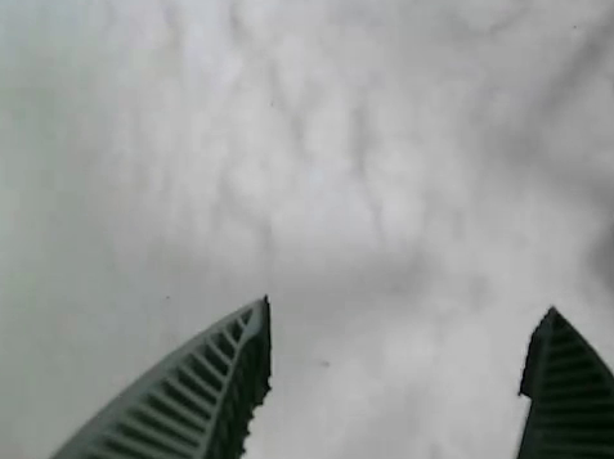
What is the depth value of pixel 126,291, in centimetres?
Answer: The camera is 15.6 cm from pixel 126,291.
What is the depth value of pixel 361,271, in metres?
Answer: Depth: 0.148 m.
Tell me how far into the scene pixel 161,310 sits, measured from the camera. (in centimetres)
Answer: Around 15.5 cm.
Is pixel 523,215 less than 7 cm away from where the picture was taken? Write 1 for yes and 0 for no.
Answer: 0
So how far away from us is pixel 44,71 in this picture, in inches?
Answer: It's about 6.3 in away.
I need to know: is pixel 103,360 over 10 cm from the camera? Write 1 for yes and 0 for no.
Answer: 1
